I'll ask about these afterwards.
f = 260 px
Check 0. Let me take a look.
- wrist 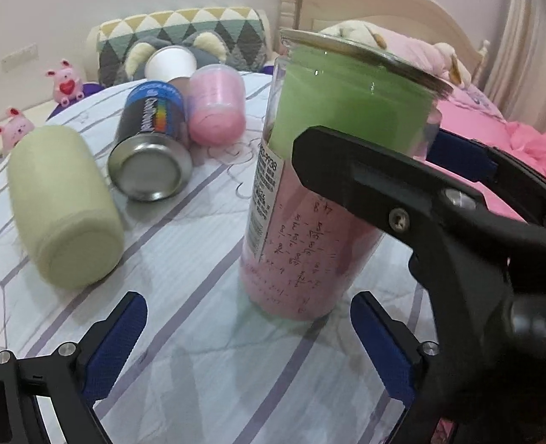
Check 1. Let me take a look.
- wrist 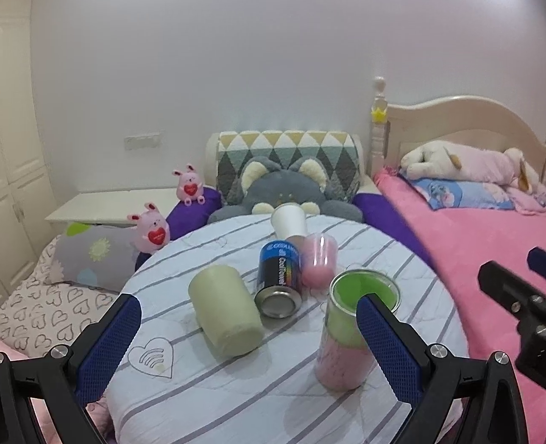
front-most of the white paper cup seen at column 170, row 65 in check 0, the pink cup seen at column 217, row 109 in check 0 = pink cup
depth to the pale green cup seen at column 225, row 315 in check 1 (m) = 0.28
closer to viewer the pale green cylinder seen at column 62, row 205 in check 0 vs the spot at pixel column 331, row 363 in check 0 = pale green cylinder seen at column 62, row 205 in check 0
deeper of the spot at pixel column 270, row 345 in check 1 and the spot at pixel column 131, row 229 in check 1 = spot at pixel column 131, row 229 in check 1
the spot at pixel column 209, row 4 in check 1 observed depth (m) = 0.92
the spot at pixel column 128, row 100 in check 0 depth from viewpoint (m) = 0.19
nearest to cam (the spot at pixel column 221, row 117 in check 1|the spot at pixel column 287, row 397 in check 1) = spot at pixel column 287, row 397 in check 1
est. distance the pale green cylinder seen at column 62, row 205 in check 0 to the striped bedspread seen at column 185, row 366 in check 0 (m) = 0.11
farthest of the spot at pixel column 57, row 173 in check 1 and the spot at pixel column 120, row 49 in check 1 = spot at pixel column 57, row 173 in check 1
